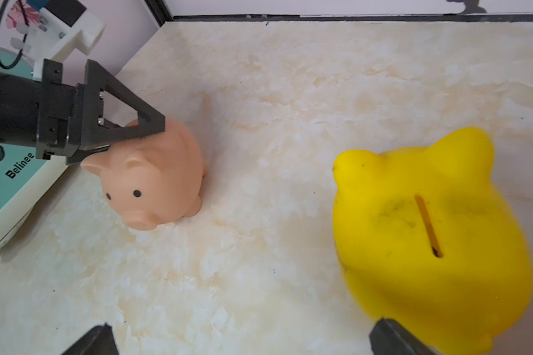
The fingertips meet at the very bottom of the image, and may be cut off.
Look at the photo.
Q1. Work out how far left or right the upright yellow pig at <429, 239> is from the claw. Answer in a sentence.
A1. The side-to-side move that centers the gripper on the upright yellow pig at <429, 239> is 91 mm to the right.

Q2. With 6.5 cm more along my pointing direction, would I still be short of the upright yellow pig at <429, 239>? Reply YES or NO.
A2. NO.

